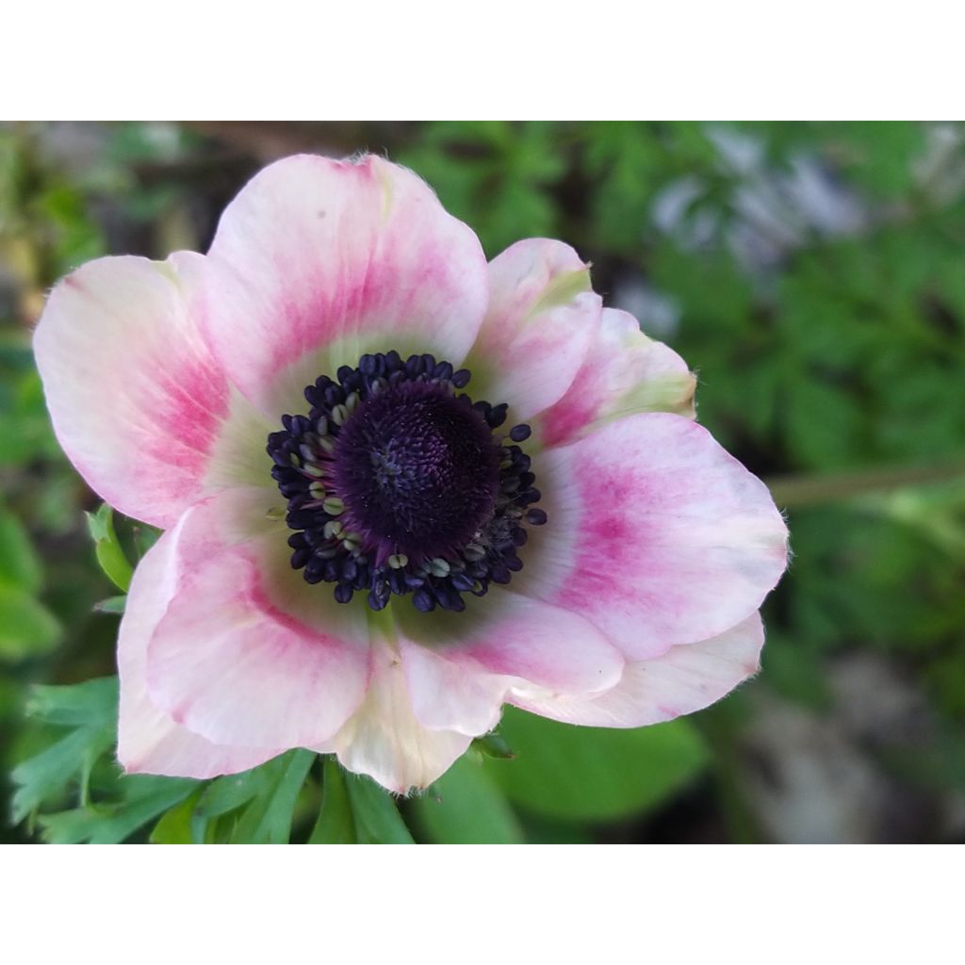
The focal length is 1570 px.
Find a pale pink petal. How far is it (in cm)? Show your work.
Pixel: (336, 276)
Edges: (205, 311), (478, 241)
Size in the image = sqrt((478 - 205)^2 + (311 - 241)^2) = 282 px
Actual size ≈ 2.3 cm
Distance = focal length * actual size / size in the image = 1570 * 2.3 / 282 = 12.8 cm
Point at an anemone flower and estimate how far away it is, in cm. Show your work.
Pixel: (394, 485)
Edges: (35, 340), (759, 625)
Size in the image = sqrt((759 - 35)^2 + (625 - 340)^2) = 778 px
Actual size ≈ 6.4 cm
Distance = focal length * actual size / size in the image = 1570 * 6.4 / 778 = 12.9 cm
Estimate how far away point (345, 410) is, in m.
0.138
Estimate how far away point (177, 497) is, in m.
0.129
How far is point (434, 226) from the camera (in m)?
0.129
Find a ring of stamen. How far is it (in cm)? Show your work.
Pixel: (404, 484)
Edges: (285, 415), (522, 564)
Size in the image = sqrt((522 - 285)^2 + (564 - 415)^2) = 280 px
Actual size ≈ 2.4 cm
Distance = focal length * actual size / size in the image = 1570 * 2.4 / 280 = 13.5 cm
